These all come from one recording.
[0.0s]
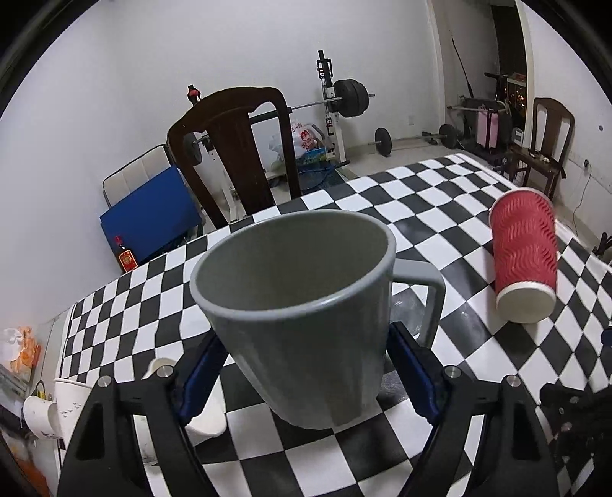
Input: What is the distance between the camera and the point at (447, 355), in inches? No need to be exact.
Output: 6 inches
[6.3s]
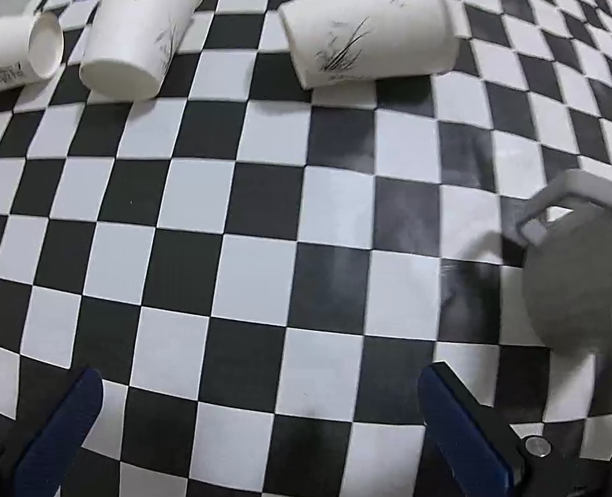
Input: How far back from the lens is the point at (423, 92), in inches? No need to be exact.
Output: 9 inches
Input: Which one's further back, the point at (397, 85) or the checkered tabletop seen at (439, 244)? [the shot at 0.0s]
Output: the point at (397, 85)
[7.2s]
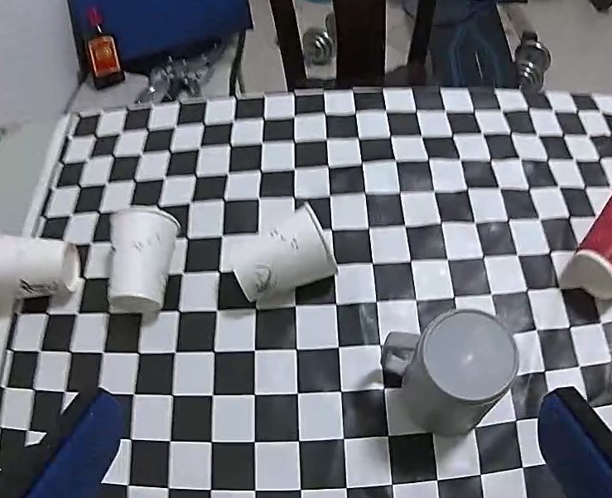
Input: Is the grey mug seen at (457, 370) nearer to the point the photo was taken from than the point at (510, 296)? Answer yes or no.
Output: yes
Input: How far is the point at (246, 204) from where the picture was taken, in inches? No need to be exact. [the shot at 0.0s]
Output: 30 inches
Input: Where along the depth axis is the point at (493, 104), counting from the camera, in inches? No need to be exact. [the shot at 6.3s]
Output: 9 inches
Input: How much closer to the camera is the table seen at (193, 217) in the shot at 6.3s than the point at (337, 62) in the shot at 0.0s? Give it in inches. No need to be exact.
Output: 50 inches
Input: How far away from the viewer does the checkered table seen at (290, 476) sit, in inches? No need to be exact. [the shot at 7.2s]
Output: 15 inches
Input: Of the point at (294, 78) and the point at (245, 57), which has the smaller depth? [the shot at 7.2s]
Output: the point at (294, 78)
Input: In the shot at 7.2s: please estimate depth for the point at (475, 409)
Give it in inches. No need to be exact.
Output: 13 inches
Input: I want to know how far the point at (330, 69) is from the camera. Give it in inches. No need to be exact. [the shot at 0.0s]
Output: 51 inches
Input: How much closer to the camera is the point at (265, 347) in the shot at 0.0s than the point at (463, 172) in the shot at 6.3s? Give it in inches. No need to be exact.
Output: 5 inches
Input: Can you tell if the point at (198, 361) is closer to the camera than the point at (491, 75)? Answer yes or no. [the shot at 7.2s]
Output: yes
